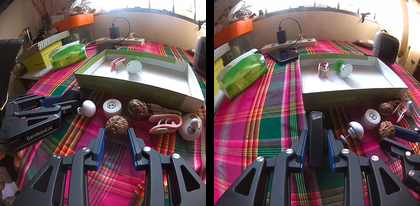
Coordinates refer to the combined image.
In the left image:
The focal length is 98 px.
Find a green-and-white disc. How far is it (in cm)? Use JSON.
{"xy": [134, 65], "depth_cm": 20.0}
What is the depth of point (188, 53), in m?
0.35
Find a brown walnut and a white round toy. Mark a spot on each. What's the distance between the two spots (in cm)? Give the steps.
Brown walnut: pixel (116, 127), depth: about 11.1 cm
White round toy: pixel (190, 127), depth: about 10.3 cm
Offset in the image plane: about 10.2 cm
Depth offset = 11.1 - 10.3 = 0.8 cm
Straight-line distance = sqrt(offset in the image plane^2 + depth offset^2) = sqrt(10.2^2 + 0.8^2) = 10.2 cm
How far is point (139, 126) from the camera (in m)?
0.13
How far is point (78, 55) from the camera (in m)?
0.29
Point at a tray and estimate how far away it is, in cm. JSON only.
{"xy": [131, 91], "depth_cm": 15.2}
